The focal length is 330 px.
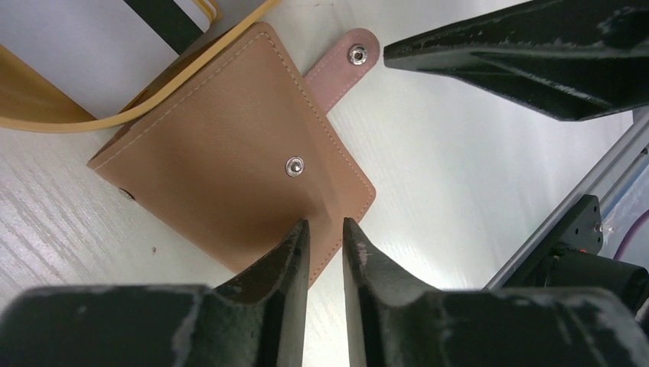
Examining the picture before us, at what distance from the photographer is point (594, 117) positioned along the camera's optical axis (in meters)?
0.119

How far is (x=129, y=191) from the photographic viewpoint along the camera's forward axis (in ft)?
0.384

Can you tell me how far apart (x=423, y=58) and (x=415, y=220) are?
121 mm

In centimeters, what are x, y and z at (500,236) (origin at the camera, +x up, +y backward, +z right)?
(-4.3, -27.0, 14.1)

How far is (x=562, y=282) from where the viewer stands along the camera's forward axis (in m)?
0.276

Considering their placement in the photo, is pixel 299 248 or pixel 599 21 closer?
pixel 599 21

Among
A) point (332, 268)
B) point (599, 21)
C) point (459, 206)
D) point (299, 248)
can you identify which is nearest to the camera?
point (599, 21)

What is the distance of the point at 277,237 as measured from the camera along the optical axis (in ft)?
0.481

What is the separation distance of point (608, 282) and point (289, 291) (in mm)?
296

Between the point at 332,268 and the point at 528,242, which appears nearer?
the point at 332,268

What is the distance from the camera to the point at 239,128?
4.86 inches

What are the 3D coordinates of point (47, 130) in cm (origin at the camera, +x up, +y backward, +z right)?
(1.4, -8.7, -7.5)

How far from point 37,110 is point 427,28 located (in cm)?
19.5

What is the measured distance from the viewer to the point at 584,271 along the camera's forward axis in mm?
270

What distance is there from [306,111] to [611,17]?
97 millimetres

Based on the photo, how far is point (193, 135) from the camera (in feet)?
0.382

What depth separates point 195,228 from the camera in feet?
0.427

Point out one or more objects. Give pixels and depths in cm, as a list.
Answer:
- table (459, 191): 23.6 cm
- closed wallet (222, 138): 12.1 cm
